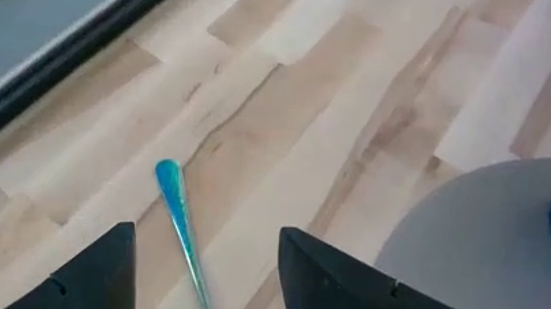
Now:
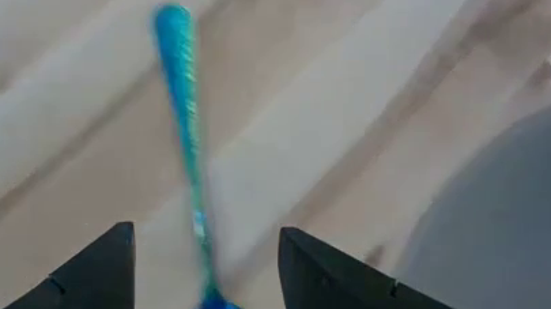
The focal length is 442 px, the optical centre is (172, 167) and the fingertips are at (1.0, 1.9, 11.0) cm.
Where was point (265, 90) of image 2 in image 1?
[234, 203]
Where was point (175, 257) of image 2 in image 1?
out of view
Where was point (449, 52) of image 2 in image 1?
[359, 158]
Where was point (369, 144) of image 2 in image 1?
[316, 227]
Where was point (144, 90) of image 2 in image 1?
[153, 214]
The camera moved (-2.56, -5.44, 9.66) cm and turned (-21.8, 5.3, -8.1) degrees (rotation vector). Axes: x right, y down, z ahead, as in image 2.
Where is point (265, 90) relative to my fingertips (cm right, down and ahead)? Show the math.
In image 1: (234, 203)
Lens distortion: small
With the camera's turn undone = (234, 203) rotated by (21.8, -5.3, 8.1) degrees = (200, 37)
Shift in x = 200 - 265 = -65 px
Pixels from centre = 200 - 172 = 28 px
Depth = (focal length * move right - pixels from centre * move ahead) / shift = (442 * (-2.56) - 28 * 9.66) / (-65) = (-1131.52 - 270.48) / (-65) = -1402 / (-65) = 21.6 cm
Right of the camera = (x - centre x) * depth / focal length = (265 - 172) * 21.6 / 442 = 4.5 cm
Down from the camera = (y - centre y) * depth / focal length = (90 - 167) * 21.6 / 442 = -3.8 cm
Offset = (right, down, depth) - fingertips = (4.5, -3.8, 21.6) - (1.0, 1.9, 11.0) = (3.5, -5.7, 10.6) cm
If I closed now, would that point be between the fingertips? no
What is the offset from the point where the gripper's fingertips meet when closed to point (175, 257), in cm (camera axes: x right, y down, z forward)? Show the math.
In image 1: out of view, so can't triangulate
Depth: about 20.2 cm
Right of the camera = (x - centre x) * depth / focal length = (175 - 172) * 20.2 / 442 = 0.1 cm
Down from the camera = (y - centre y) * depth / focal length = (257 - 167) * 20.2 / 442 = 4.1 cm
Offset = (right, down, depth) - fingertips = (0.1, 4.1, 20.2) - (1.0, 1.9, 11.0) = (-0.9, 2.2, 9.2) cm
If I closed now, would that point be between the fingertips? no
